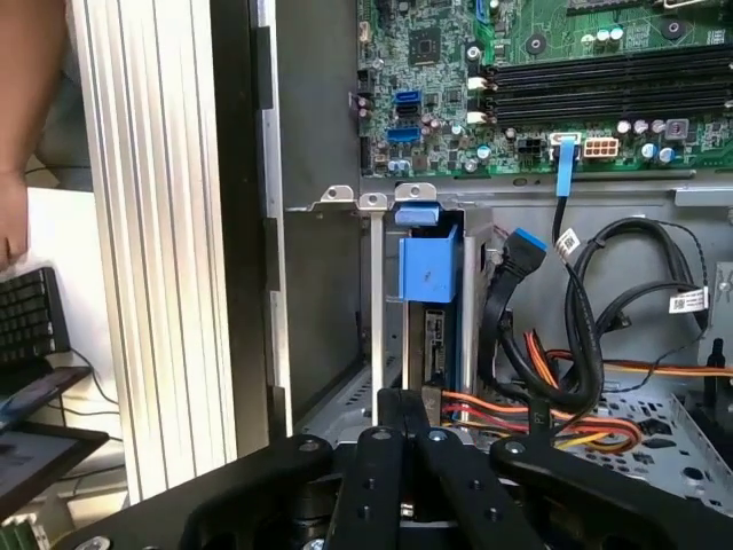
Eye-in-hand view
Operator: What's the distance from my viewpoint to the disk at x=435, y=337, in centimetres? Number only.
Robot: 19.6
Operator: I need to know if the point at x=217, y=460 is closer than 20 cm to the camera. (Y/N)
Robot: N.
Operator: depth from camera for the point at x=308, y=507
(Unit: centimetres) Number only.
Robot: 10.3
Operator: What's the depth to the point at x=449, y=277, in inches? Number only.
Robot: 7.3
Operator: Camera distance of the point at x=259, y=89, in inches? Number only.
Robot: 7.4
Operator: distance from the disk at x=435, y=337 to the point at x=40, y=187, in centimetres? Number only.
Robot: 66.4
